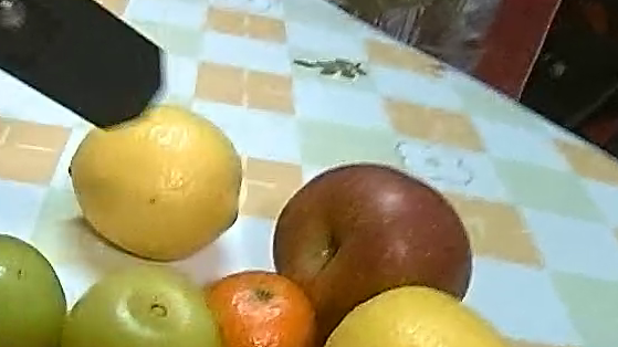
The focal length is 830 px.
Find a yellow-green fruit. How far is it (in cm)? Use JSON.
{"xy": [156, 185], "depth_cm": 27.2}
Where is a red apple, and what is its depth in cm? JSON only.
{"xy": [365, 230], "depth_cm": 25.4}
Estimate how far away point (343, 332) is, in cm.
22.4
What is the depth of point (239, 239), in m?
0.32
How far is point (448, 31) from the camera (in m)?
1.14
